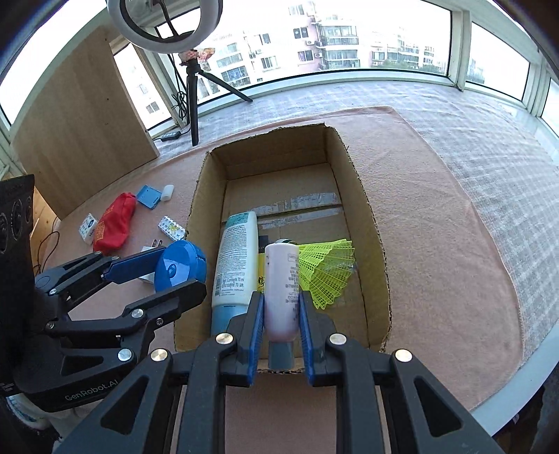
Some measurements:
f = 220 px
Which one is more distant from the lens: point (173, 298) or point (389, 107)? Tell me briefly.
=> The more distant is point (389, 107).
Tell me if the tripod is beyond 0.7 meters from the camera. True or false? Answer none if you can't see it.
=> False.
